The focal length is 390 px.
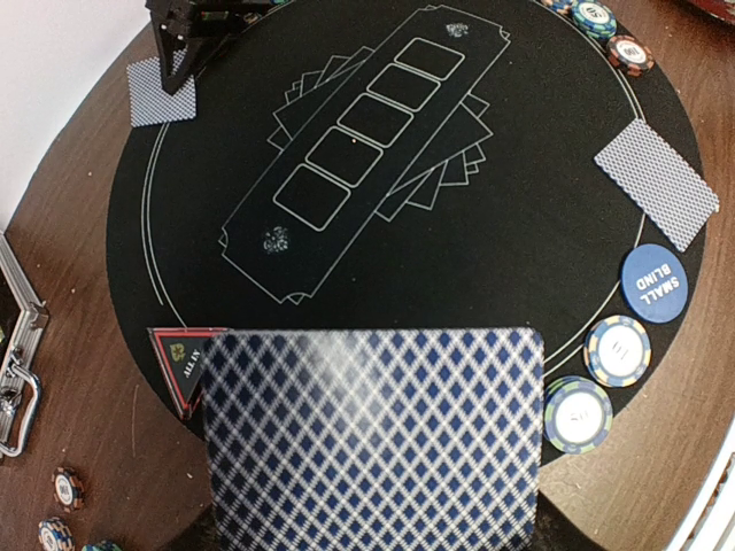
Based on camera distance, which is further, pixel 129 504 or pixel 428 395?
pixel 129 504

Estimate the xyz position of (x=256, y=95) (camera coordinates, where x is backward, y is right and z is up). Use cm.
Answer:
(-27.8, -9.8, 15.5)

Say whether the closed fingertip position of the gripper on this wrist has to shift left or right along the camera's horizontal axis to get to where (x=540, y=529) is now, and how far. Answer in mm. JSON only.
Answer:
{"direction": "right", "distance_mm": 30}

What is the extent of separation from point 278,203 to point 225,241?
1.77 inches

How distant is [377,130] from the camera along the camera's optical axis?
0.249 m

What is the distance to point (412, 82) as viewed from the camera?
0.254 metres

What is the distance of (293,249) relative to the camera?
239 mm

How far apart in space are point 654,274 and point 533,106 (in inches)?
5.43

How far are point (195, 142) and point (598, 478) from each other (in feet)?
1.215

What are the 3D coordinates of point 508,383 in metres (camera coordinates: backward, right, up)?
(-0.064, 0.023, -0.017)

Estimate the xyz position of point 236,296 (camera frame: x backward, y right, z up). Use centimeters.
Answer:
(-23.9, -9.1, -0.6)

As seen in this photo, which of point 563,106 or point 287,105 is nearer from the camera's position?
point 563,106

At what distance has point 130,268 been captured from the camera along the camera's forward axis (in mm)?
262

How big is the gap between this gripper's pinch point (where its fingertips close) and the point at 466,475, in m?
0.039

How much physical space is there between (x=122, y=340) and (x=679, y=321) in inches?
15.19

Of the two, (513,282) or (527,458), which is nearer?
(527,458)

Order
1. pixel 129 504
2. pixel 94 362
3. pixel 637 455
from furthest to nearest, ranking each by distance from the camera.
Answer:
pixel 94 362, pixel 129 504, pixel 637 455

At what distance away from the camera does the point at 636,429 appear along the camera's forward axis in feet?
0.588

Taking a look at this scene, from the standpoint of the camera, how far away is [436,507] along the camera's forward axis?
0.061 m

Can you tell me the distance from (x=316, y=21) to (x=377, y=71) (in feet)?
0.324

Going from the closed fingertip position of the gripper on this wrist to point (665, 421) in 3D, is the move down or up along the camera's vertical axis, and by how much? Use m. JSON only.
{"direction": "down", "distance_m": 0.027}

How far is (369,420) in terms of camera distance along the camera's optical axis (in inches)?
2.44

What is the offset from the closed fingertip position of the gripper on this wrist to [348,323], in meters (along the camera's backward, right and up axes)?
(-0.128, -0.018, 0.032)

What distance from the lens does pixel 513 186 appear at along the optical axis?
0.223m

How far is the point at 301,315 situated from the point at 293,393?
169 mm

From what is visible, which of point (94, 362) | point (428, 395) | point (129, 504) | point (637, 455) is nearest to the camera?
point (428, 395)

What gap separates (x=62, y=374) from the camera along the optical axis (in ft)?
0.847
